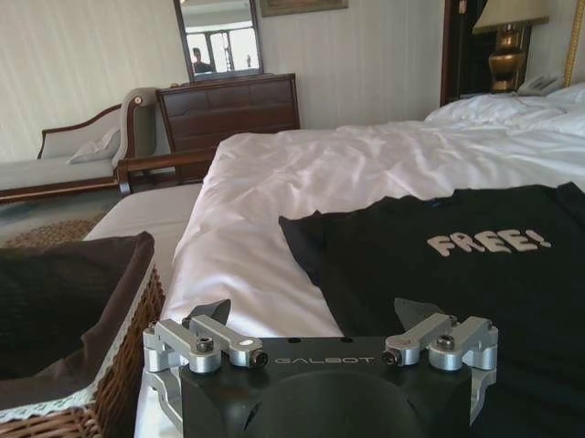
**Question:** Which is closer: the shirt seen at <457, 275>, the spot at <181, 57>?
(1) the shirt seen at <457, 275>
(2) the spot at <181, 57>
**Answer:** (1) the shirt seen at <457, 275>

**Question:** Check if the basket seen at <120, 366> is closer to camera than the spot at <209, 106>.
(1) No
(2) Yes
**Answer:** (2) Yes

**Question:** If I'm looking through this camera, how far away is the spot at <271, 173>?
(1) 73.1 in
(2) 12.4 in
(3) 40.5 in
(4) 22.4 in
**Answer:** (3) 40.5 in

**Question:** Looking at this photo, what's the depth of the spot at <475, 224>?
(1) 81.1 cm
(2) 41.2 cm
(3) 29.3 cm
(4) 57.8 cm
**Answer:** (4) 57.8 cm

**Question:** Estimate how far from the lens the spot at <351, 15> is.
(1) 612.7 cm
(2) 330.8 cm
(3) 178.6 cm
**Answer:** (2) 330.8 cm

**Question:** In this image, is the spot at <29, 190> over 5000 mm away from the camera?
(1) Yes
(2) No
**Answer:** (2) No

